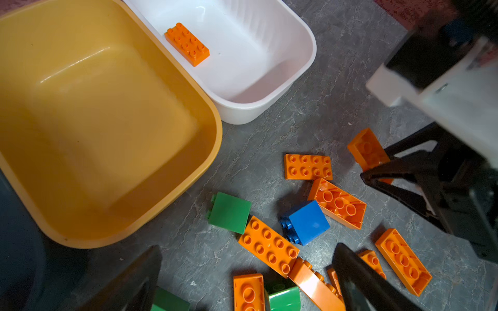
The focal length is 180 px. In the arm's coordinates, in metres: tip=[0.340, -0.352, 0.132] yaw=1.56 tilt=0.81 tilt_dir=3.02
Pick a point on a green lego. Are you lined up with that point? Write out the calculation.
Green lego: pixel (229, 214)
Where the gripper would land if it went straight down: (233, 236)
Error right in the picture ≈ -0.007 m
Error up in the picture ≈ 0.022 m
Picture right, in the arm's axes = (cos(yaw), sin(yaw)) = (cos(1.56), sin(1.56)) = (0.011, 1.000)
Picture up, in the arm's axes = (-sin(yaw), cos(yaw)) = (-1.000, 0.011)
Move = error right × picture right + error up × picture up = -0.007 × (0.011, 1.000) + 0.022 × (-1.000, 0.011) = (-0.022, -0.007) m
Target = tip + move = (0.340, -0.352) + (-0.022, -0.007) = (0.318, -0.359) m
Length of the move = √((-0.022)² + (-0.007)²) = 0.023 m
Lined up (within 0.02 m)? 0.023 ≥ 0.02, so no
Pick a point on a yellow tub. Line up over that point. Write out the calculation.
Yellow tub: pixel (111, 122)
Where the gripper would land if it went straight down: (233, 236)
Error right in the picture ≈ -0.157 m
Error up in the picture ≈ 0.126 m
Picture right, in the arm's axes = (cos(yaw), sin(yaw)) = (cos(1.56), sin(1.56)) = (0.011, 1.000)
Picture up, in the arm's axes = (-sin(yaw), cos(yaw)) = (-1.000, 0.011)
Move = error right × picture right + error up × picture up = -0.157 × (0.011, 1.000) + 0.126 × (-1.000, 0.011) = (-0.128, -0.156) m
Target = tip + move = (0.340, -0.352) + (-0.128, -0.156) = (0.212, -0.508) m
Length of the move = √((-0.128)² + (-0.156)²) = 0.202 m
Already lined up (within 0.02 m)? 0.202 ≥ 0.02, so no
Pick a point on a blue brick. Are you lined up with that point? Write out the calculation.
Blue brick: pixel (303, 221)
Where the gripper would land if it went straight down: (233, 236)
Error right in the picture ≈ 0.075 m
Error up in the picture ≈ 0.015 m
Picture right, in the arm's axes = (cos(yaw), sin(yaw)) = (cos(1.56), sin(1.56)) = (0.011, 1.000)
Picture up, in the arm's axes = (-sin(yaw), cos(yaw)) = (-1.000, 0.011)
Move = error right × picture right + error up × picture up = 0.075 × (0.011, 1.000) + 0.015 × (-1.000, 0.011) = (-0.014, 0.075) m
Target = tip + move = (0.340, -0.352) + (-0.014, 0.075) = (0.326, -0.277) m
Length of the move = √((-0.014)² + 0.075²) = 0.076 m
Lined up (within 0.02 m)? 0.076 ≥ 0.02, so no
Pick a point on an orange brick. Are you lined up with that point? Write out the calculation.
Orange brick: pixel (396, 252)
Where the gripper would land if it went straight down: (233, 236)
Error right in the picture ≈ 0.202 m
Error up in the picture ≈ -0.019 m
Picture right, in the arm's axes = (cos(yaw), sin(yaw)) = (cos(1.56), sin(1.56)) = (0.011, 1.000)
Picture up, in the arm's axes = (-sin(yaw), cos(yaw)) = (-1.000, 0.011)
Move = error right × picture right + error up × picture up = 0.202 × (0.011, 1.000) + (-0.019) × (-1.000, 0.011) = (0.021, 0.202) m
Target = tip + move = (0.340, -0.352) + (0.021, 0.202) = (0.361, -0.150) m
Length of the move = √(0.021² + 0.202²) = 0.203 m
Lined up (within 0.02 m)? 0.203 ≥ 0.02, so no
